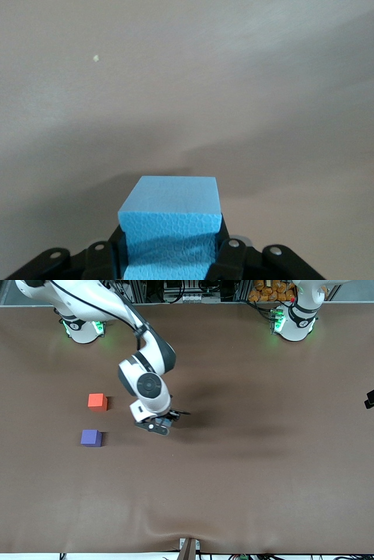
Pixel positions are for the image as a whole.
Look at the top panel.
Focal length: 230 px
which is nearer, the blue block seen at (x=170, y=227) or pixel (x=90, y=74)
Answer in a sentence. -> In this photo, of the blue block seen at (x=170, y=227) and pixel (x=90, y=74), the one closer to the camera is the blue block seen at (x=170, y=227).
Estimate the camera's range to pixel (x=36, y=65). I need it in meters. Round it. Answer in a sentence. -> Pixel (x=36, y=65) is at a depth of 0.21 meters.
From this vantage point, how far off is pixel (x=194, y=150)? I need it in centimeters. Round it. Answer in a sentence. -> From where the picture was taken, pixel (x=194, y=150) is about 24 centimeters away.
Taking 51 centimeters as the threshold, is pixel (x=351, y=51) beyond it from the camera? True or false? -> False
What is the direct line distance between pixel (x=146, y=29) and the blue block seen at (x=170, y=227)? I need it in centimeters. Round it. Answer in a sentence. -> A straight line from pixel (x=146, y=29) to the blue block seen at (x=170, y=227) would be 18 centimeters long.
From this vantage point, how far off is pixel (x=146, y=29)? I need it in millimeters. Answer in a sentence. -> The range from the camera to pixel (x=146, y=29) is 213 millimeters.
